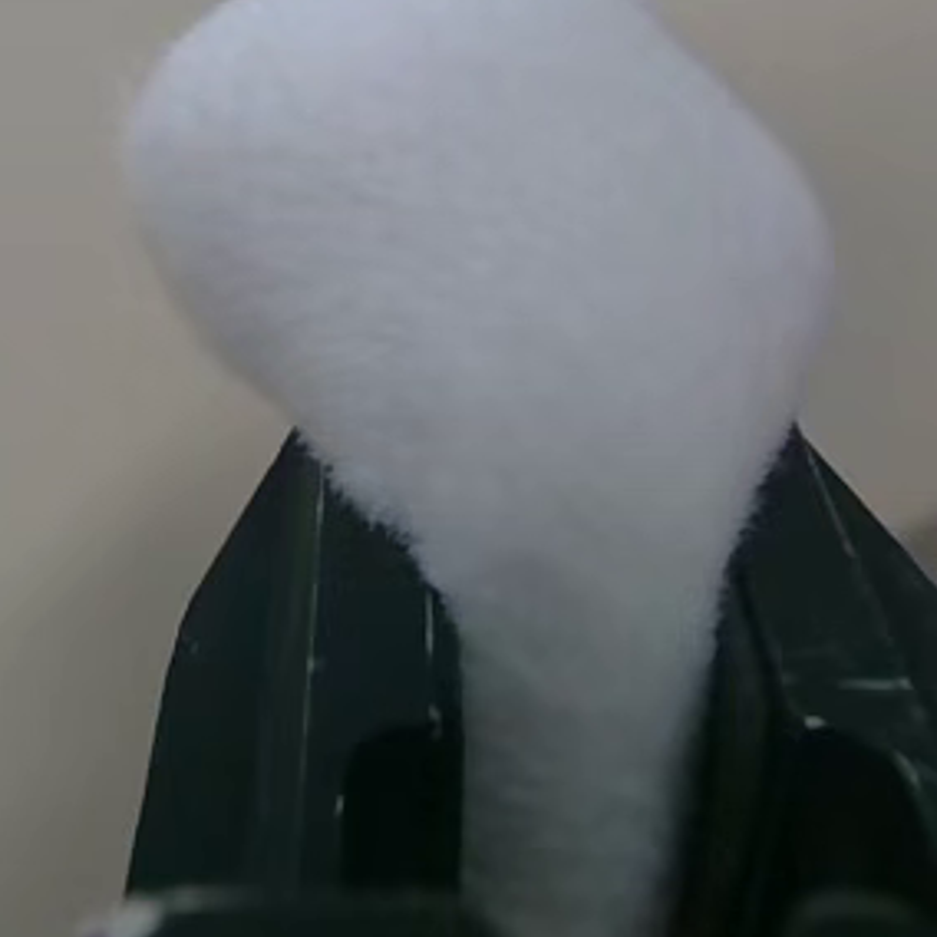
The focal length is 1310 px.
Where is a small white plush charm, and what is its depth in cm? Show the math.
Location: (453, 199)
Endpoints: (354, 498), (829, 266)
Size in the image = sqrt((829 - 354)**2 + (498 - 266)**2) = 529 px
Physical size ~ 2.8 cm
Distance = focal length * physical size / size in the image = 1310 * 2.8 / 529 = 6.9 cm
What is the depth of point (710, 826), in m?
0.064
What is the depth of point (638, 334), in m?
0.063
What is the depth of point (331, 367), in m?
0.066
